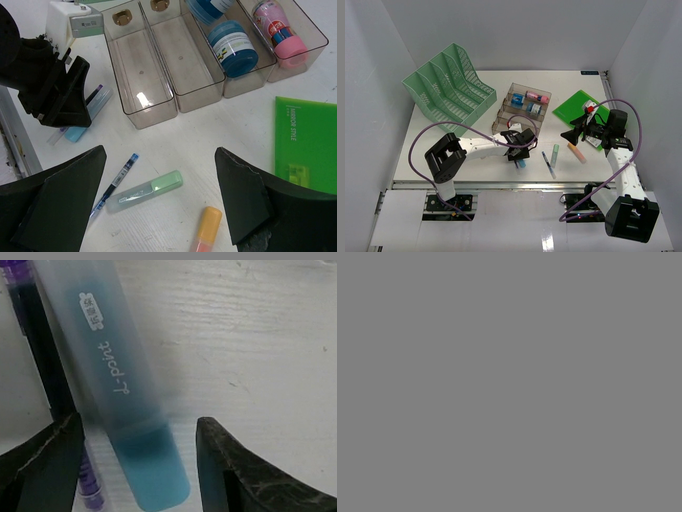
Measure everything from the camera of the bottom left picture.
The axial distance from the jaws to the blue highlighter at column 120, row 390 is 0.7 cm.
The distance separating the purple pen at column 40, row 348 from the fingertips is 4.4 cm.
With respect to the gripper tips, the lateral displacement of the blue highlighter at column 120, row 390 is 0.6 cm to the left.
